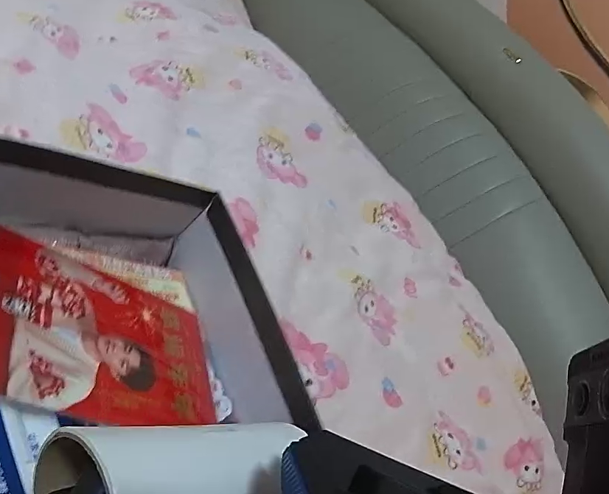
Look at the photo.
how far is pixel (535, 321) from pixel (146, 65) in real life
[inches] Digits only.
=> 26.2
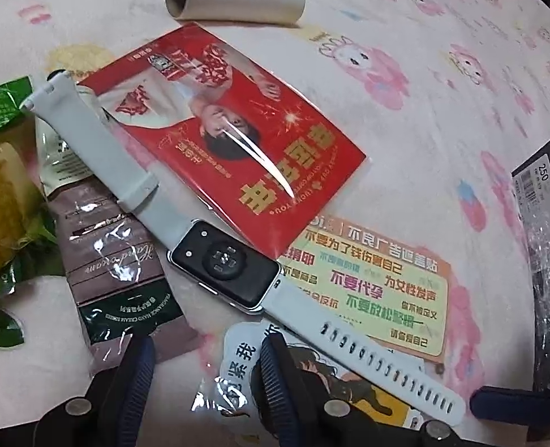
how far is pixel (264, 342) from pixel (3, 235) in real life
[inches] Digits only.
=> 3.9
